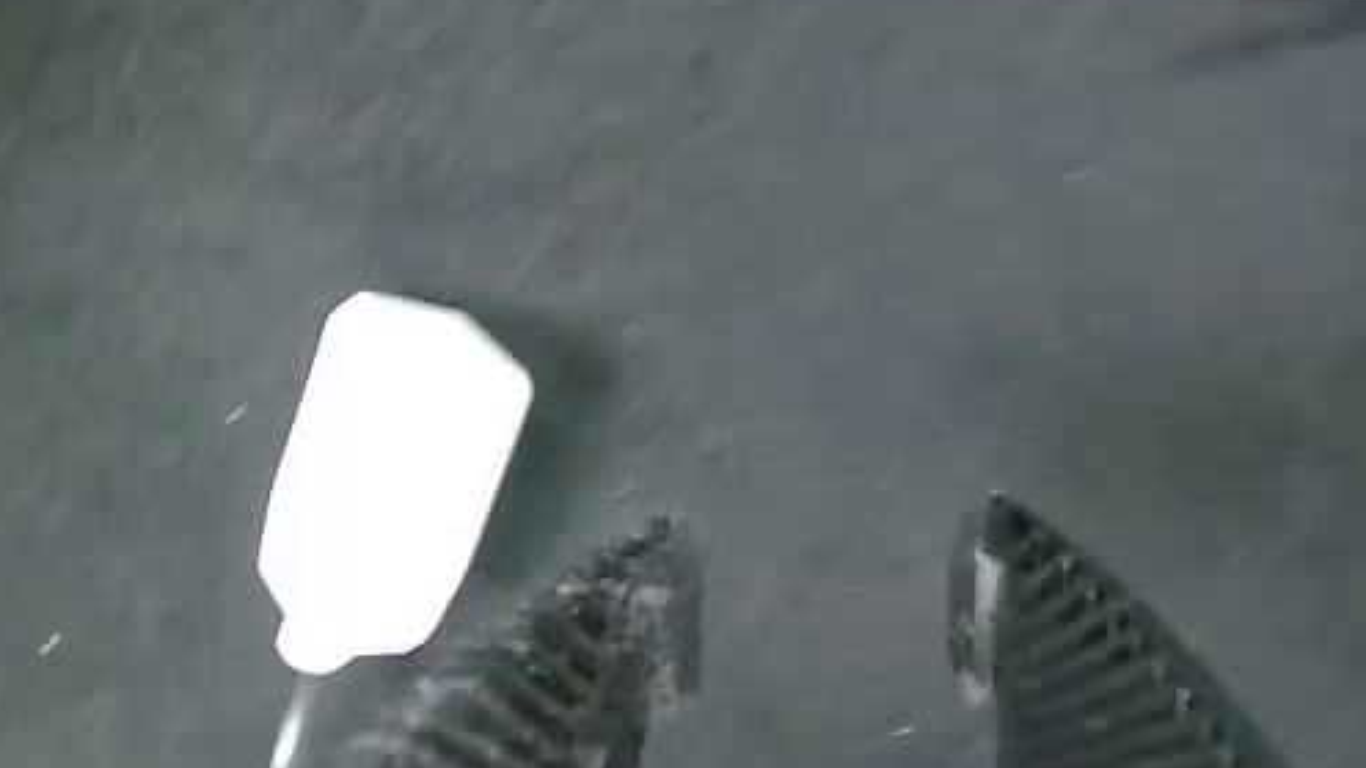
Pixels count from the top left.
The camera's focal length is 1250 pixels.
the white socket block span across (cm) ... 3
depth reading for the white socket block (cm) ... 20
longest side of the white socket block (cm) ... 7
